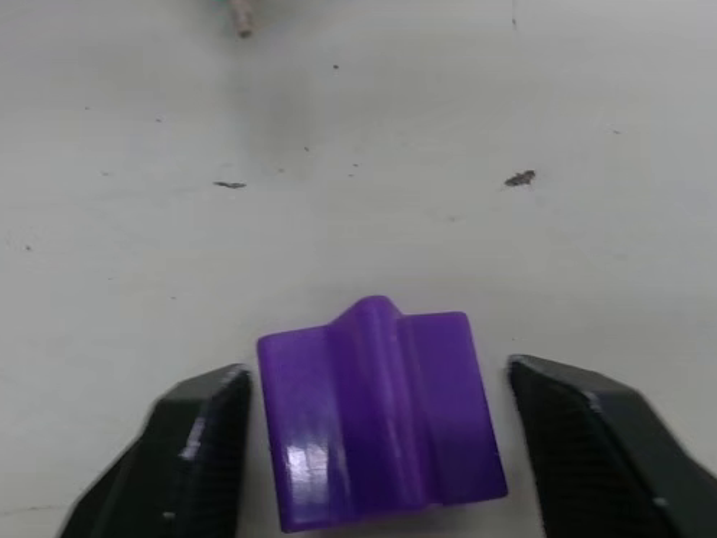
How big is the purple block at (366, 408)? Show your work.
Real span ≈ 3.5 cm
Opposite edges: (268, 425), (482, 389)
Span in the image = √((482 - 268)² + (425 - 389)²) = 217 px
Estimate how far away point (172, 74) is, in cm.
12.4
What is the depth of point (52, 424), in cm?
10.0
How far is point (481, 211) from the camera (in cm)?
11.5
